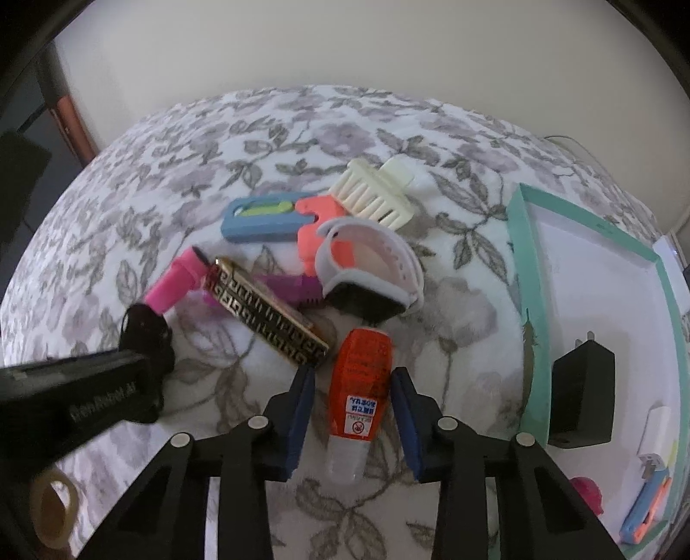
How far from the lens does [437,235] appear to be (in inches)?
6.92

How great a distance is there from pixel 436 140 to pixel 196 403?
317 millimetres

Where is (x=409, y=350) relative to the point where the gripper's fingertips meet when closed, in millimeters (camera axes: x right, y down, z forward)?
(31, -11, 11)

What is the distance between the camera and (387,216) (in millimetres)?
157

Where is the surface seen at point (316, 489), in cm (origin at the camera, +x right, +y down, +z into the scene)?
(-1.7, 9.2, 10.8)

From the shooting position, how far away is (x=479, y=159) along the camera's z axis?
8.73 inches

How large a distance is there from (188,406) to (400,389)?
12.0 centimetres

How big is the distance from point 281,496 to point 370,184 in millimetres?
180

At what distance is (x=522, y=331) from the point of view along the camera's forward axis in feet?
0.459

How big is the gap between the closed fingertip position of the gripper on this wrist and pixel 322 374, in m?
0.017

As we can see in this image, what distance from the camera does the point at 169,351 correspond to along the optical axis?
13.3 cm

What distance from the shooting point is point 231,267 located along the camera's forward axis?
0.416ft

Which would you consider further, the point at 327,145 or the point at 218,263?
the point at 327,145

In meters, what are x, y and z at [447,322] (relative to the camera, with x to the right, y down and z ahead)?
(0.056, 0.011, 0.146)

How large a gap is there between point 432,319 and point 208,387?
13.5cm

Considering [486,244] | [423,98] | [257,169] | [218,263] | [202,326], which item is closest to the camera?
[218,263]

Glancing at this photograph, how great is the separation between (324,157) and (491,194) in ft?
0.517

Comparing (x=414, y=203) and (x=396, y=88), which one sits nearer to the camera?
(x=414, y=203)

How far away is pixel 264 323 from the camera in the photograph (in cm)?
12.8

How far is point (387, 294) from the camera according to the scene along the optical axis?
0.397 feet

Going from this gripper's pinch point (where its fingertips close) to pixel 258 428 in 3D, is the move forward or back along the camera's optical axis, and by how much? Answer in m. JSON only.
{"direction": "back", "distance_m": 0.056}

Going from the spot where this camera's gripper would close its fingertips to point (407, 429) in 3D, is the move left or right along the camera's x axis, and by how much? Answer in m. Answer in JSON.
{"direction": "right", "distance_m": 0.019}

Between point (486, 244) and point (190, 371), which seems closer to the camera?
point (190, 371)

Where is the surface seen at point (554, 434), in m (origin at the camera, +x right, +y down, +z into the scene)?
(0.104, 0.066, 0.092)

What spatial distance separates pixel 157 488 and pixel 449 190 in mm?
253

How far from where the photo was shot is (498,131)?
0.854ft

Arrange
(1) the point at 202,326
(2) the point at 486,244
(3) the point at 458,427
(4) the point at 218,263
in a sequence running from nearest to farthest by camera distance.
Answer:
(3) the point at 458,427 → (4) the point at 218,263 → (1) the point at 202,326 → (2) the point at 486,244
